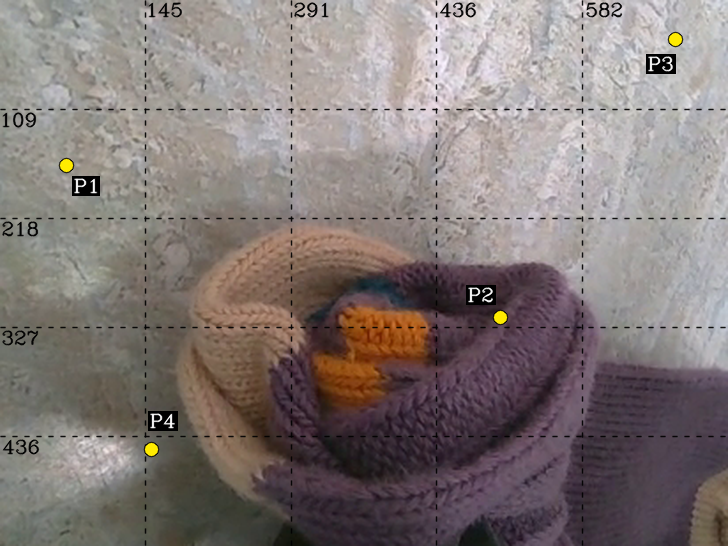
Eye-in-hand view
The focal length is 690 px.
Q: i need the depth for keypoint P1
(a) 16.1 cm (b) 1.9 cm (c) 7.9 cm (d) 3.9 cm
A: c
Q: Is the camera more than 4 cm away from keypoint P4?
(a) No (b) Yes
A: b
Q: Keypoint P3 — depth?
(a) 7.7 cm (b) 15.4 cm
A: b
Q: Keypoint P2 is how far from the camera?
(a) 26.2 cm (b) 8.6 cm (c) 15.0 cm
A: b
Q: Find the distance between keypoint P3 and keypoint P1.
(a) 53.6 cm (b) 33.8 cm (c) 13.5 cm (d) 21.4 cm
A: c
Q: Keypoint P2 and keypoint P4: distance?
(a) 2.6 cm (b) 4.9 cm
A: b
